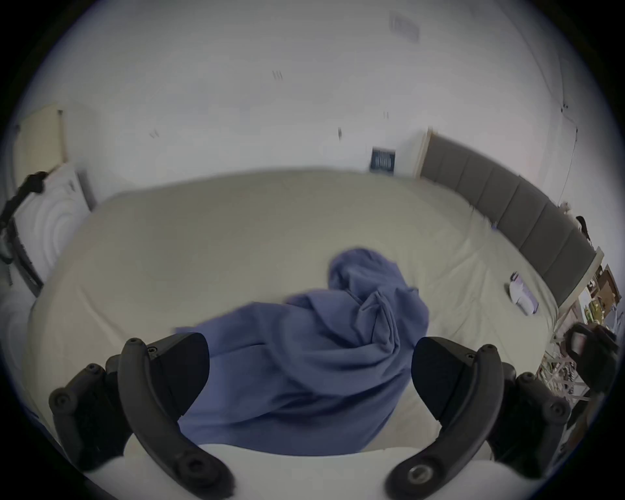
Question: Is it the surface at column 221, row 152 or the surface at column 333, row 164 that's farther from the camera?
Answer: surface at column 333, row 164

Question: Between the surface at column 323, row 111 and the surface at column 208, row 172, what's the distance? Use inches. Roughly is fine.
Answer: 26

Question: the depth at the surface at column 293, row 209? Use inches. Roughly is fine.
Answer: 21

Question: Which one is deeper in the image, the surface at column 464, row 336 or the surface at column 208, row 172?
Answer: surface at column 208, row 172

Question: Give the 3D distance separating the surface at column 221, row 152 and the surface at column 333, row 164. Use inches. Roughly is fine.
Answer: 24

